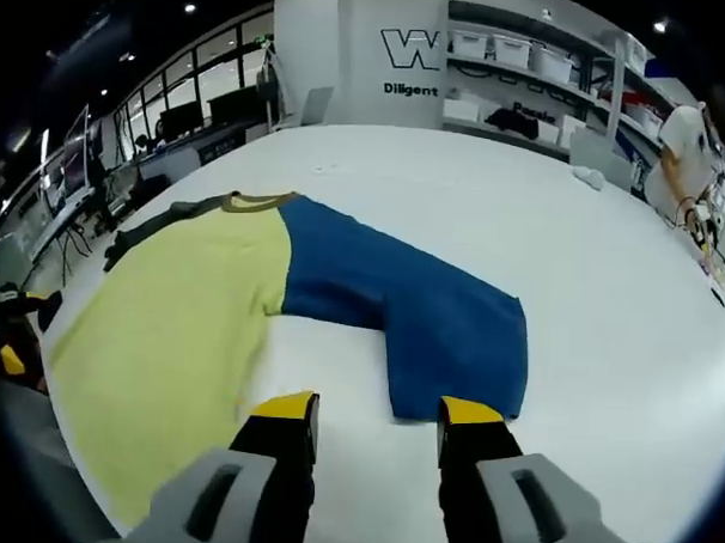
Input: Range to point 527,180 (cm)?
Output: 44.5 cm.
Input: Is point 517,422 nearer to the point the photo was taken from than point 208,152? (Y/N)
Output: Y.
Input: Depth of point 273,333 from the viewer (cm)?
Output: 17.9 cm.
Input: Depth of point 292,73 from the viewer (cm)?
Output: 178.6 cm.
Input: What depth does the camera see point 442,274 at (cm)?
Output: 21.1 cm.
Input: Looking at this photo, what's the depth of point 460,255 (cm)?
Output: 24.3 cm.
